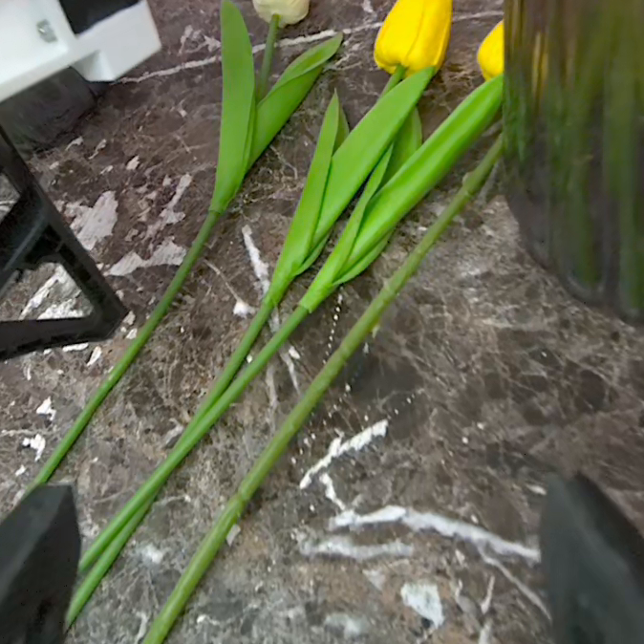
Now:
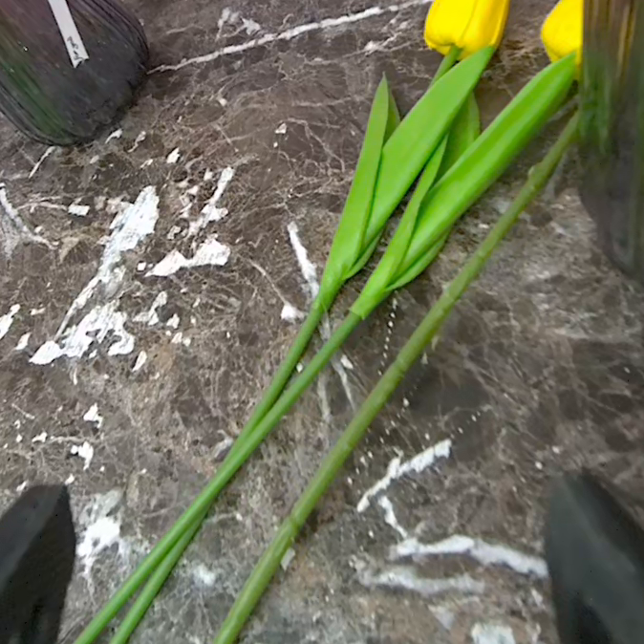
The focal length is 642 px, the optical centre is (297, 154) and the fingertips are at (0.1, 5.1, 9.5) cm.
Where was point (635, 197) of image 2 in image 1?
[550, 200]
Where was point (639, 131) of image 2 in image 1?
[551, 143]
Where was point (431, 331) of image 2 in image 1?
[372, 322]
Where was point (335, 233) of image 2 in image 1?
[287, 235]
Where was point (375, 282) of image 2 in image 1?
[321, 278]
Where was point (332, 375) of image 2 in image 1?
[279, 365]
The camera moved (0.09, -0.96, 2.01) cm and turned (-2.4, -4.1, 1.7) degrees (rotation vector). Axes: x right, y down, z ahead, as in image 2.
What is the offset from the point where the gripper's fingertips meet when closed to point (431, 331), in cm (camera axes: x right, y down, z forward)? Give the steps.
In image 1: (372, 322)
Lens distortion: small
Without the rotation = (372, 322) rotated by (2.4, 4.1, -1.7) degrees = (423, 292)
Parallax in y = 292 - 331 = -39 px
Pixels from centre = 292 - 154 = 138 px
Depth = (focal length * move down - pixels from centre * move ahead) / parallax = (642 * (-0.96) - 138 * 2.01) / (-39) = (-616.32 - 277.38) / (-39) = -893.7 / (-39) = 22.9 cm
Right of the camera: about 4.8 cm
Down from the camera: about 5.9 cm
From the fingertips = (right, down, depth) - fingertips = (4.8, 5.9, 22.9) - (0.1, 5.1, 9.5) = (4.7, 0.8, 13.4) cm
Would the fingertips close on that exact spot? no
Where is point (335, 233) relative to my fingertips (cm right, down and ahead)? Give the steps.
In image 1: (287, 235)
Lens distortion: small
Without the rotation = (287, 235) rotated by (2.4, 4.1, -1.7) degrees = (335, 207)
Parallax in y = 207 - 233 = -26 px
Pixels from centre = 207 - 154 = 53 px
Depth = (focal length * move down - pixels from centre * move ahead) / parallax = (642 * (-0.96) - 53 * 2.01) / (-26) = (-616.32 - 106.53) / (-26) = -722.85 / (-26) = 27.8 cm
Right of the camera: about 1.7 cm
Down from the camera: about 3.2 cm
From the fingertips = (right, down, depth) - fingertips = (1.7, 3.2, 27.8) - (0.1, 5.1, 9.5) = (1.6, -1.9, 18.3) cm
Would the fingertips close on that exact spot? no
